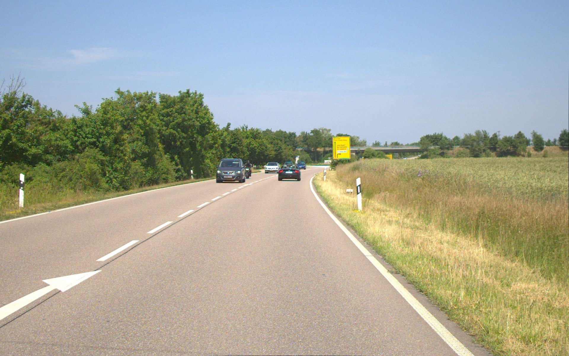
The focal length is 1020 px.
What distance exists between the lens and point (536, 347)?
803 centimetres

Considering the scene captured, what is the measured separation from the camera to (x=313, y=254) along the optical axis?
54.0 ft

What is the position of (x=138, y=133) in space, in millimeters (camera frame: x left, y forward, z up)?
(7909, 55894, 2210)

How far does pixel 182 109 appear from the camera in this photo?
78.4 meters

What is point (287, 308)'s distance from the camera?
1042 centimetres

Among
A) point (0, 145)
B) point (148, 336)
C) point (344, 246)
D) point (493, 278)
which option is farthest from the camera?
point (0, 145)

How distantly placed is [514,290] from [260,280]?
3.13 meters

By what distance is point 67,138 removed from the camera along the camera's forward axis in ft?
148

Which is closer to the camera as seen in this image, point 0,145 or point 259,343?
point 259,343

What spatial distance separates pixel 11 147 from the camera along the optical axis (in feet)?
143

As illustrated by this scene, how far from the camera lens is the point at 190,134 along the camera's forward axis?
78.9 m

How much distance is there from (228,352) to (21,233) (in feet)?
43.2

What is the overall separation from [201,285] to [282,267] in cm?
235

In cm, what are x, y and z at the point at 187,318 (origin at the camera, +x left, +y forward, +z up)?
(91, 976, -137)

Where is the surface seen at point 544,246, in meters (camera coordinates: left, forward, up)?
(-4.16, 16.13, -1.13)

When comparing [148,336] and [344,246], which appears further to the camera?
[344,246]

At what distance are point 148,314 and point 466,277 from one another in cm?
460

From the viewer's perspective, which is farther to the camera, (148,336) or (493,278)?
(493,278)

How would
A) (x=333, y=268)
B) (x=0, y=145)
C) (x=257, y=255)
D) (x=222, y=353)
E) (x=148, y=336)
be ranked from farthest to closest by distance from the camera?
(x=0, y=145) → (x=257, y=255) → (x=333, y=268) → (x=148, y=336) → (x=222, y=353)

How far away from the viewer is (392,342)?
8.66 metres

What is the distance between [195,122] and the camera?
7915 cm

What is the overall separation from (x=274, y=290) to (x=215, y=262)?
3.18 metres

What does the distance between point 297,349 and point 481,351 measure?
4.91 ft
